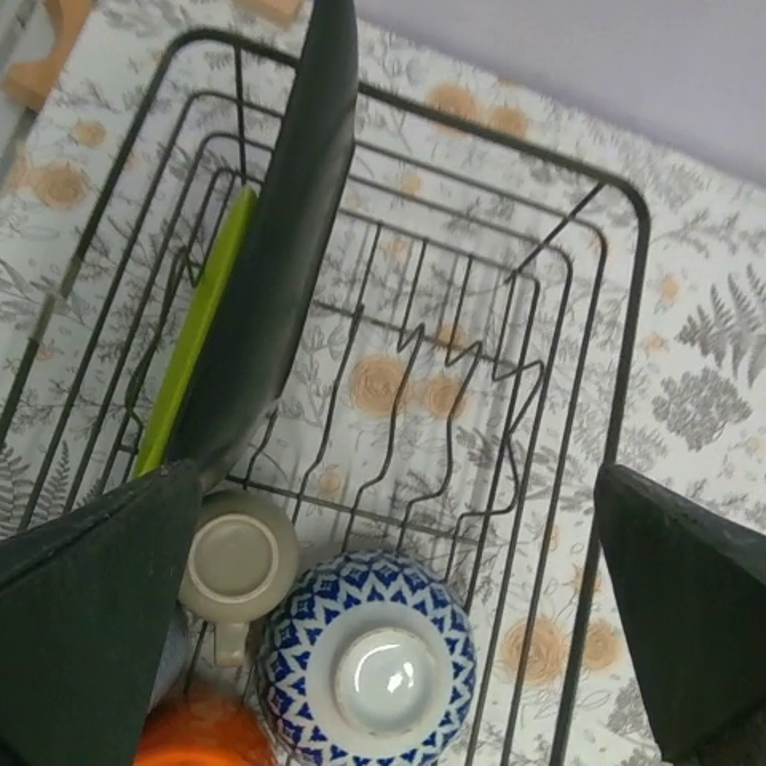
Someone sharing the camera's viewpoint is told to glance toward the orange mug. With 12 o'clock straight ahead, should they glance nearer 9 o'clock or 3 o'clock?
Answer:
9 o'clock
Which half of the picture (left or right) would you mask so that the orange mug stays visible?
Answer:
Right
